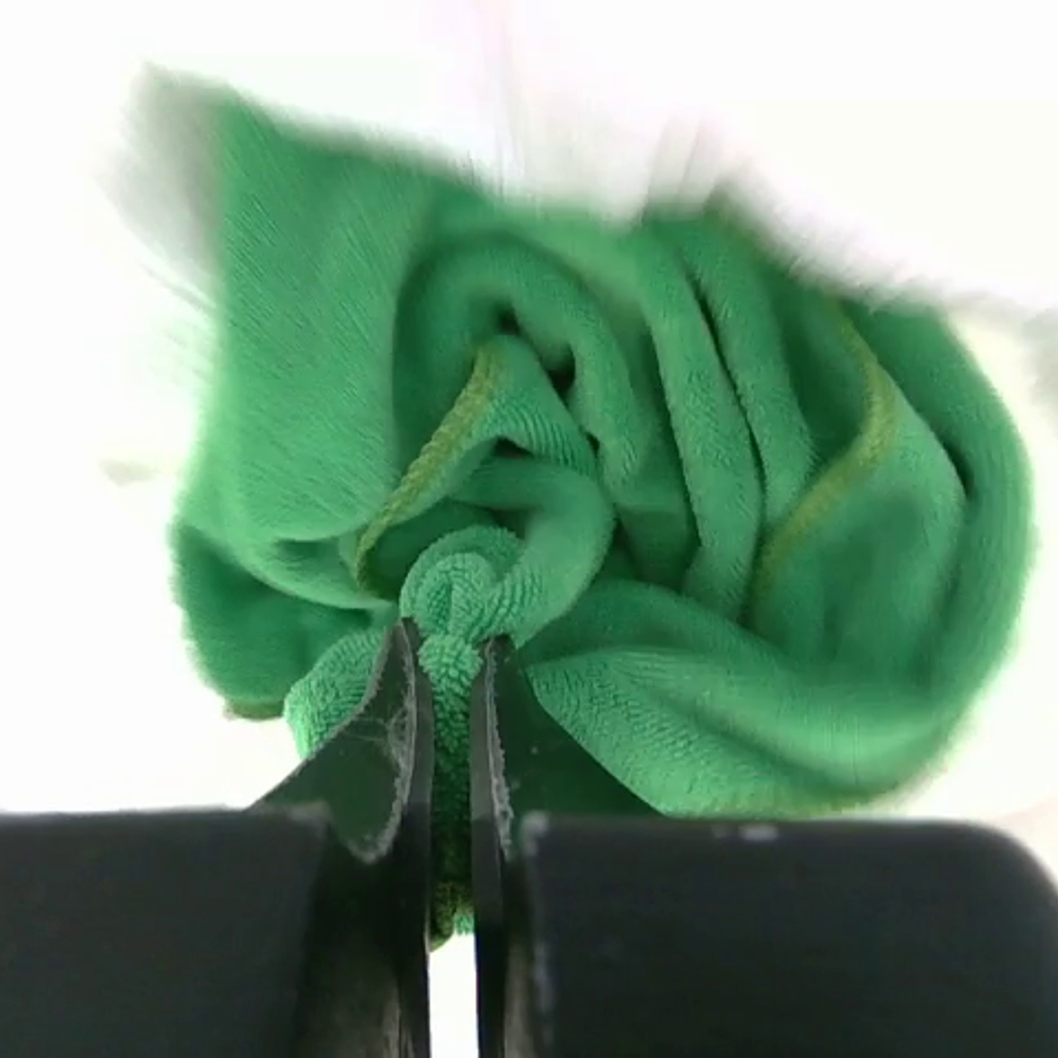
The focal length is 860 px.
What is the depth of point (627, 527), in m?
0.17
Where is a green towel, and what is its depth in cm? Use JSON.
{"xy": [728, 490], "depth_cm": 15.6}
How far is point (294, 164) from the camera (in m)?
0.14
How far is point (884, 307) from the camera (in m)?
0.16
